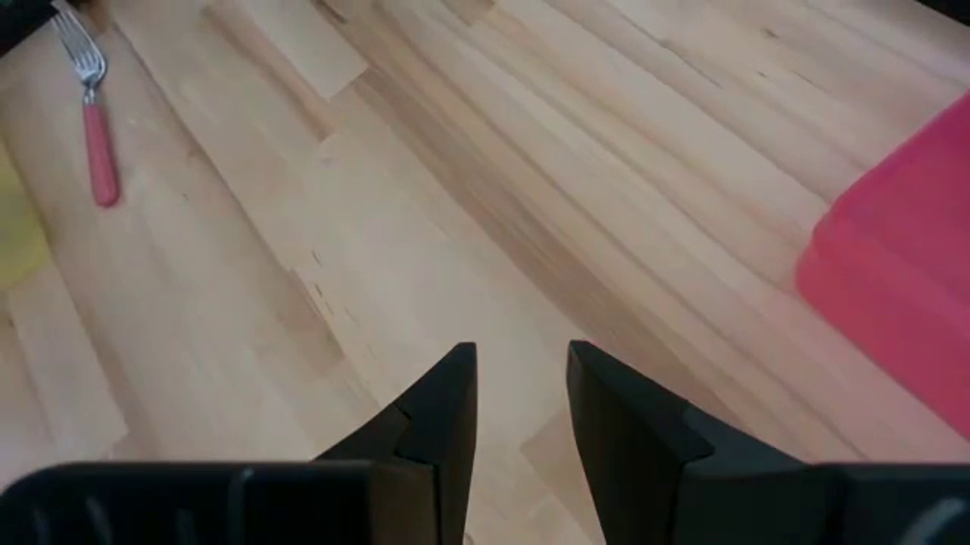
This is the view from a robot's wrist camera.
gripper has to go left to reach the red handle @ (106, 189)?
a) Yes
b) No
a

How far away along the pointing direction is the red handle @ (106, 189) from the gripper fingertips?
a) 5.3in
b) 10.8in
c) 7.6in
b

